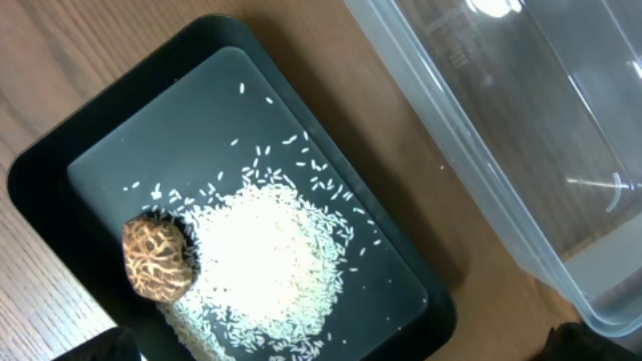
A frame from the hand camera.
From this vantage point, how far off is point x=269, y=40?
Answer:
Depth: 32 cm.
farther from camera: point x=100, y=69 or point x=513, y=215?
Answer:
Point x=100, y=69 lies farther out.
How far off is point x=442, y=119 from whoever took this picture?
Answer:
26 cm, roughly.
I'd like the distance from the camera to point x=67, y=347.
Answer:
33 cm or so.
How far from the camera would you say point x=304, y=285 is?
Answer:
33 cm, roughly.
